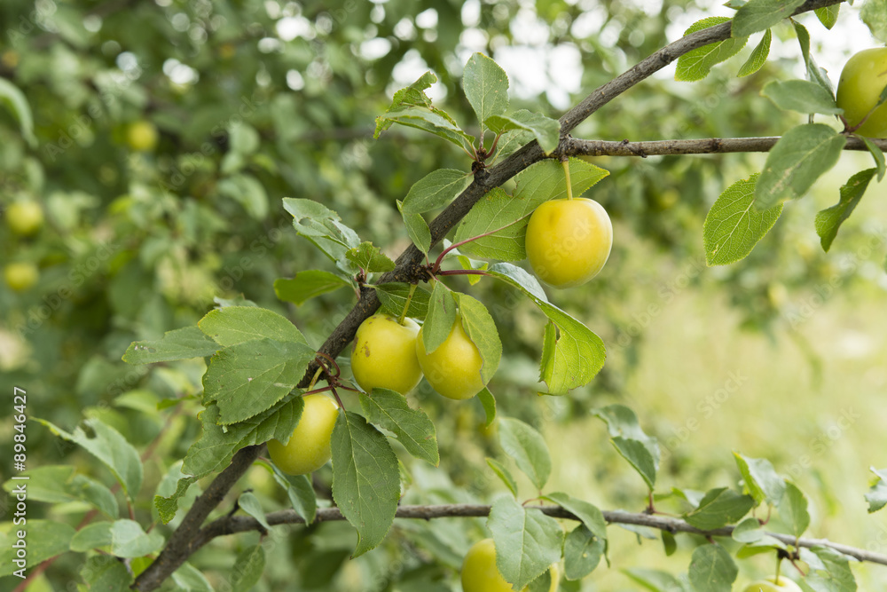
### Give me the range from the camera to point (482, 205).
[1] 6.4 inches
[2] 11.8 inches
[2] 11.8 inches

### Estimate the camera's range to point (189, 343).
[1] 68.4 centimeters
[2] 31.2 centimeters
[2] 31.2 centimeters

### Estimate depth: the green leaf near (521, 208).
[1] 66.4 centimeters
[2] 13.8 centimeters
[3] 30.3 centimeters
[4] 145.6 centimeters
[3] 30.3 centimeters

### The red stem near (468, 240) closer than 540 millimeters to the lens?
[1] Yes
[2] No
[1] Yes

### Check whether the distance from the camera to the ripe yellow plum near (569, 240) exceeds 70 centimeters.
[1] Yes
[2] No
[2] No

